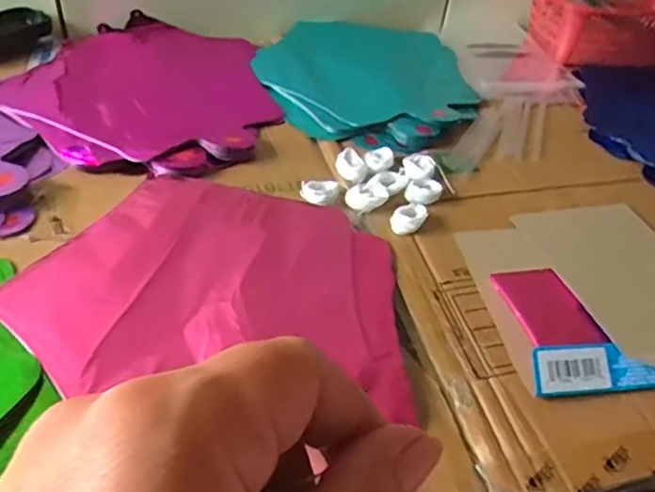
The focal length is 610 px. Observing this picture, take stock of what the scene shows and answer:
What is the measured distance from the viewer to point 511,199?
520 mm

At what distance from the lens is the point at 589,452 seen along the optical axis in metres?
0.360

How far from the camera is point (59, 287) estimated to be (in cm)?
39.0

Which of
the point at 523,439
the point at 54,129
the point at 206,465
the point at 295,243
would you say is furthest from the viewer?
the point at 54,129

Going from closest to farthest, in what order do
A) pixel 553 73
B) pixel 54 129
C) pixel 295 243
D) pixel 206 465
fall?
pixel 206 465 → pixel 295 243 → pixel 54 129 → pixel 553 73

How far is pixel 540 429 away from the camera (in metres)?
0.365

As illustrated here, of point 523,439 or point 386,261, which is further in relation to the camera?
point 386,261

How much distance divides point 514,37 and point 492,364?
0.577 m

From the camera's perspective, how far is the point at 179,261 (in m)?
0.411

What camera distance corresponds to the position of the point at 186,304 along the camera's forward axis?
0.388m

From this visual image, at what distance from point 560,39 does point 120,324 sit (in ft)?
1.975

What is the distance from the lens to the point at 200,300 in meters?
0.391

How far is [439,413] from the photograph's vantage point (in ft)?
1.208

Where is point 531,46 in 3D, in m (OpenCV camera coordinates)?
(0.260, -0.254, 0.777)

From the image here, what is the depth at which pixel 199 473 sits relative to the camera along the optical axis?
0.307ft

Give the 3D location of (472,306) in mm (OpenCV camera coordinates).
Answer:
(102, 42, 426)

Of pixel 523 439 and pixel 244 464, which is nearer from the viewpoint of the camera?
pixel 244 464

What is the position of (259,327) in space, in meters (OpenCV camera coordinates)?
(-0.043, 0.051, 0.380)

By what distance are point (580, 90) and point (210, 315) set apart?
0.515 metres

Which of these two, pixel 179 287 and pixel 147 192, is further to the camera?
pixel 147 192

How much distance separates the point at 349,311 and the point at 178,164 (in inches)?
7.95

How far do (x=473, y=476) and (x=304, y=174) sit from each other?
0.279 m

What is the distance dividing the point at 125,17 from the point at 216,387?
2.206 ft
